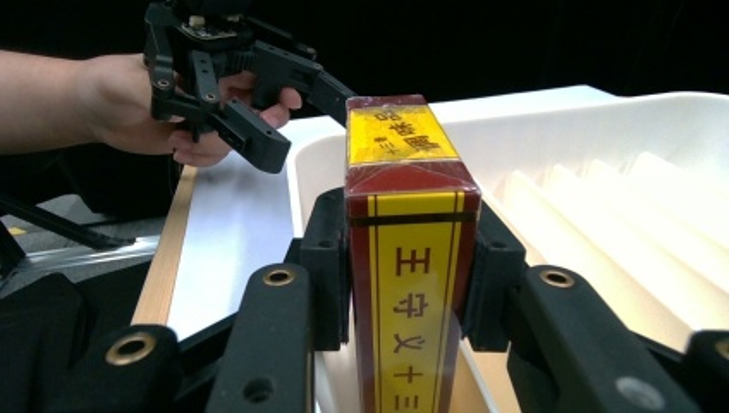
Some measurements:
Q1. Of the spot at pixel column 282, row 86 and the red-and-yellow box at column 411, row 258, which is a longer way from the camera?
A1. spot at pixel column 282, row 86

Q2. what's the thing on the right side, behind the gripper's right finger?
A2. a white plastic tray with ridges

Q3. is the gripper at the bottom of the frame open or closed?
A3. closed on an object

Q4. What's the z-distance of the spot at pixel column 281, row 191 from the camera, in millimeters? Digits only.
A4. 303

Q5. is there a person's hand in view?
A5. yes, at the upper left

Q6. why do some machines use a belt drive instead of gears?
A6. Belts run quieter, absorb shock and can link shafts that are far apart without lubrication.

